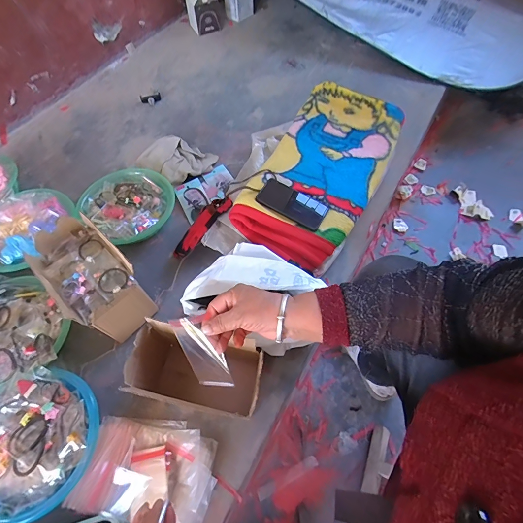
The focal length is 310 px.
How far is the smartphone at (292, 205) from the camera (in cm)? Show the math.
Opposite edges: (262, 188), (322, 220)
Real size parallel to the image plane ≈ 16.5 cm
Apparent size = √((322 − 262)² + (220 − 188)²) = 68 px
Depth = focal length × real size / apparent size = 310 × 16.5 / 68 = 75.2 cm
